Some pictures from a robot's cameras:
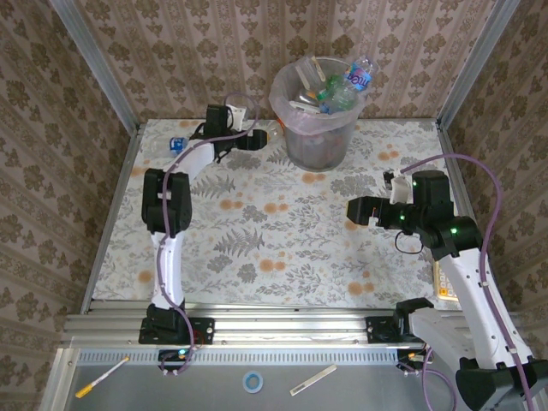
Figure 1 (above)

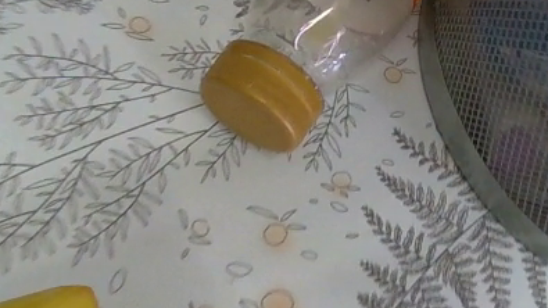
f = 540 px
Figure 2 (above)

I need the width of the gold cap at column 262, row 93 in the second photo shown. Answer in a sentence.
The width across the gold cap at column 262, row 93 in the second photo shown works out to 38 mm.
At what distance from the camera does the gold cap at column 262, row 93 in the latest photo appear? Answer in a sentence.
The camera is separated from the gold cap at column 262, row 93 in the latest photo by 172 mm.
